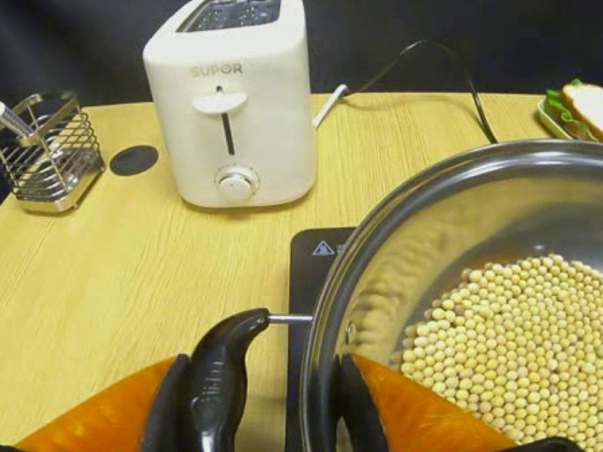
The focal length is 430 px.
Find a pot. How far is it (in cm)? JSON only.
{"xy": [517, 199], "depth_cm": 20.8}
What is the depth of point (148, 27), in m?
0.53
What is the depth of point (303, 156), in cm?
33.9
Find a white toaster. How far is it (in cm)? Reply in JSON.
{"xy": [224, 54], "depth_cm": 27.2}
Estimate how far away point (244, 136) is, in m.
0.31
